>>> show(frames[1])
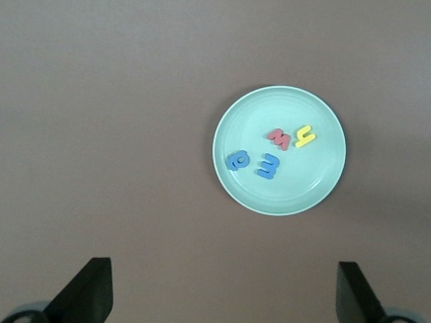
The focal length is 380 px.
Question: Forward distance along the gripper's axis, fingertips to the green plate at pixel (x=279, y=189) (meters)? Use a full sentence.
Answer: The remaining forward travel before the fingers are even with the green plate at pixel (x=279, y=189) is 0.436m.

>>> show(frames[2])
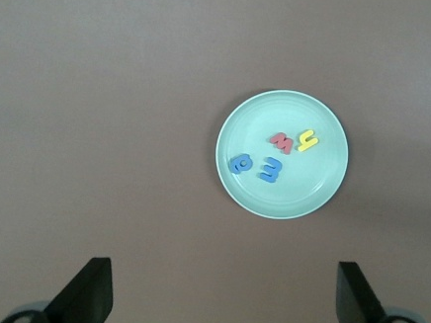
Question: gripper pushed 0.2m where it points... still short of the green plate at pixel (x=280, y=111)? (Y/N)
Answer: Y.

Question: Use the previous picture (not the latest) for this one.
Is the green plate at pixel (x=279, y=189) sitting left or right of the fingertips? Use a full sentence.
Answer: Compared with the jaws, the green plate at pixel (x=279, y=189) is off to the right.

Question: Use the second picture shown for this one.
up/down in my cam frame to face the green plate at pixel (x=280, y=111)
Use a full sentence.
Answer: Judging by the wrist camera, the tool tip reaches alignment with the green plate at pixel (x=280, y=111) by moving up.

